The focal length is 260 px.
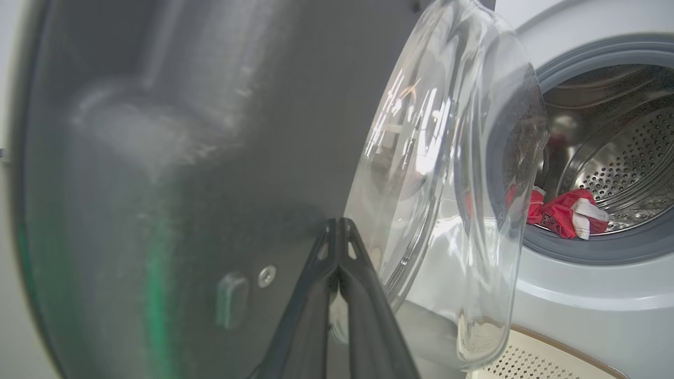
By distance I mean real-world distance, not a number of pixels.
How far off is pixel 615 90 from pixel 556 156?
0.186m

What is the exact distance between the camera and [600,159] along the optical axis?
1.977 ft

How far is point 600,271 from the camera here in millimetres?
402

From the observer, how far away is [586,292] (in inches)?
16.55

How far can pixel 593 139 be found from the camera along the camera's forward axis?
595 millimetres

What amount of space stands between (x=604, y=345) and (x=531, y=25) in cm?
54.6

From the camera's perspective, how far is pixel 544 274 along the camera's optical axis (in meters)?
0.451

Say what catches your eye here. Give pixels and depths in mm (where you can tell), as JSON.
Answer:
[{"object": "door", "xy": [210, 132]}, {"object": "clothes", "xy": [566, 213], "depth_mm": 471}]

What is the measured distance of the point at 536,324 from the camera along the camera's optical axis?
0.471 m

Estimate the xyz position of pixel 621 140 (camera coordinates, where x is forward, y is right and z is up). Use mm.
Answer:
(565, 663, 98)

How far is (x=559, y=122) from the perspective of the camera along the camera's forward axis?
24.39 inches

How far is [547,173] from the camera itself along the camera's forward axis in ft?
2.188

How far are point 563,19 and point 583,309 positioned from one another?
46.1cm

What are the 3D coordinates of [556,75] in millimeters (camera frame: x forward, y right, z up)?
(342, 303, 148)
